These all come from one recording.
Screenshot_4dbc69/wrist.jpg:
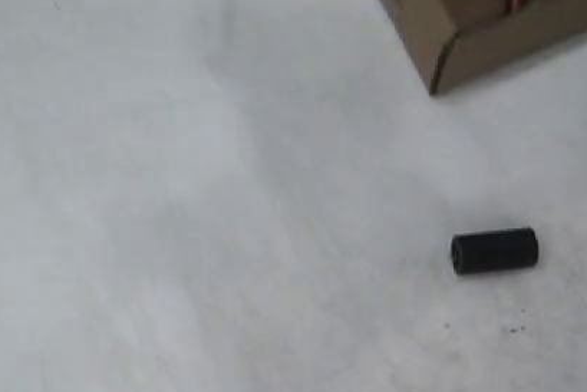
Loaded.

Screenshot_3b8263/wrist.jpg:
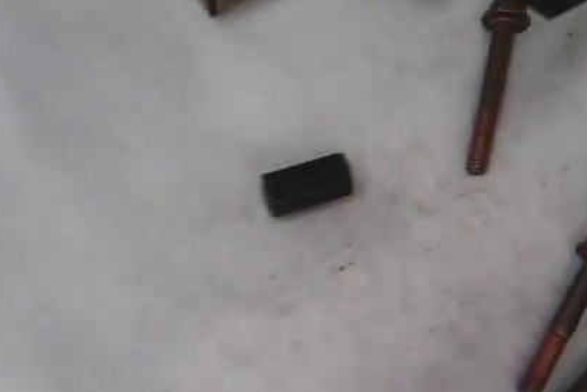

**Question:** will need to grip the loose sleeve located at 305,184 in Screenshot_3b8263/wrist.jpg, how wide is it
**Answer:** 1.8 centimetres

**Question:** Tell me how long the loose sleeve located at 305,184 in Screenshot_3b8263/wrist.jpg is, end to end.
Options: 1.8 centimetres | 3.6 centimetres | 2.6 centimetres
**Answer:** 3.6 centimetres

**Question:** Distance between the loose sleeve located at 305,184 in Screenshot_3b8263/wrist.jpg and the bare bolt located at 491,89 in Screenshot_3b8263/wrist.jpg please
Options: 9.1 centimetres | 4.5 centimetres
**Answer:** 9.1 centimetres

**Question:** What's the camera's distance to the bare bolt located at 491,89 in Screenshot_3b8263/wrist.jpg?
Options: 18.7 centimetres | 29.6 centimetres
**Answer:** 29.6 centimetres

